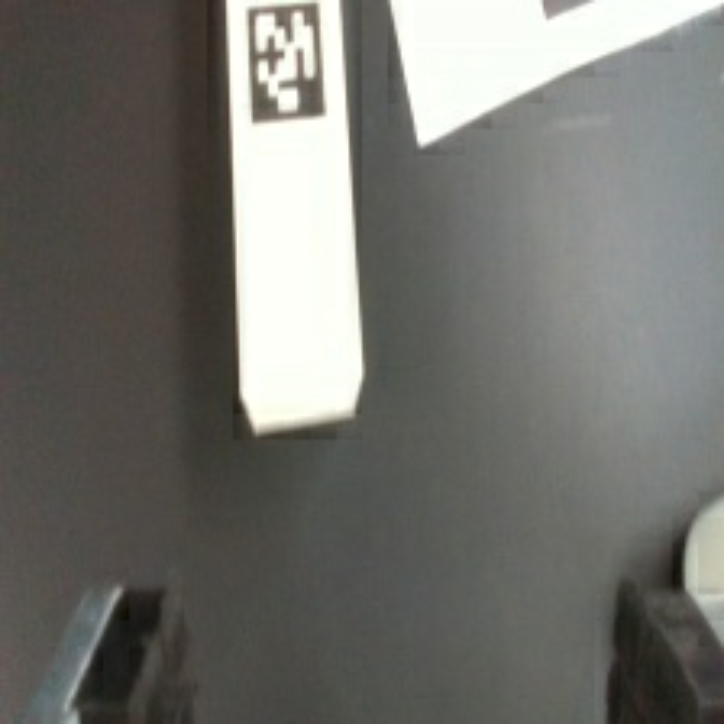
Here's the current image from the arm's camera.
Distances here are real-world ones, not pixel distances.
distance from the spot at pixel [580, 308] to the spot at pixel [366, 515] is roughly 80 millimeters
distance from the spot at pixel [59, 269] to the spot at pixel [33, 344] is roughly 14 millimeters
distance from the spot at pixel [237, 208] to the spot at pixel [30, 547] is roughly 80 millimeters
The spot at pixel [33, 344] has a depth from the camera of 150 millimeters.
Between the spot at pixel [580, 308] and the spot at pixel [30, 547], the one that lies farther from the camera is the spot at pixel [580, 308].
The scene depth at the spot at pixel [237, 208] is 131 millimeters.
